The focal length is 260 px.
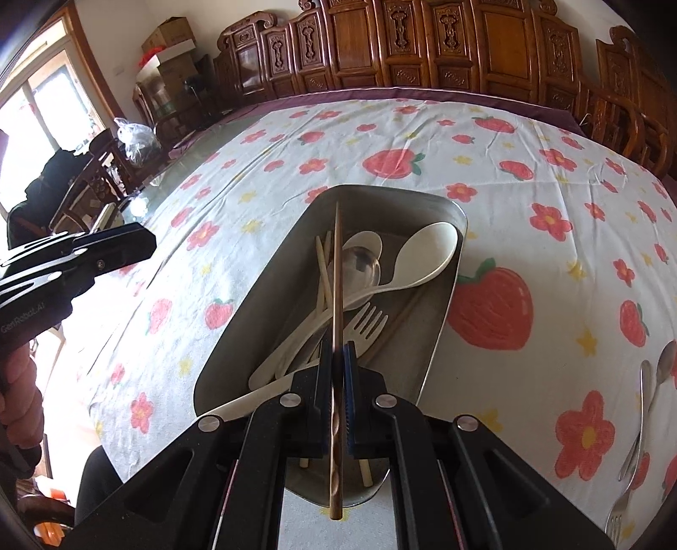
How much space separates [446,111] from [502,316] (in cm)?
43.3

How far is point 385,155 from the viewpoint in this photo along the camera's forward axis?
12.77 inches

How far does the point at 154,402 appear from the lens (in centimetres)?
19.1

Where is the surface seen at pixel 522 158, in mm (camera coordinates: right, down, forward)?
(263, -181, 268)

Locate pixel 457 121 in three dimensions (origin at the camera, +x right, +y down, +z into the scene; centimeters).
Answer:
(21.2, -28.9, 35.7)

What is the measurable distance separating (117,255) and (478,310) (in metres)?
0.238

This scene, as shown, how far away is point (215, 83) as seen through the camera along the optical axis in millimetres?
1271

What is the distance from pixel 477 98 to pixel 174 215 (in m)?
1.035

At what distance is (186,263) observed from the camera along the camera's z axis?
295 millimetres

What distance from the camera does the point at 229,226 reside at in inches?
12.31

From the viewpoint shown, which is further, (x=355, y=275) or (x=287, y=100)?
(x=287, y=100)

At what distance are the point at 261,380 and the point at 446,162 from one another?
1.052ft

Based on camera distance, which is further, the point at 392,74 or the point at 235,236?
the point at 392,74

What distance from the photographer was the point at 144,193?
22.21 inches

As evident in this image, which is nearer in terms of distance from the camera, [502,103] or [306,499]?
[306,499]

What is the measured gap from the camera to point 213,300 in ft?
0.806

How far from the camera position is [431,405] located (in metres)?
0.148

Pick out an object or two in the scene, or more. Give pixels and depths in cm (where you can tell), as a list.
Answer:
- long dark-brown wooden chopstick (336, 270): 15.2 cm
- shiny metal spoon (359, 267): 19.4 cm
- rectangular stainless-steel tray (444, 321)
- cream plastic ladle-shaped spoon (427, 253): 18.8 cm
- cream plastic fork (360, 339)
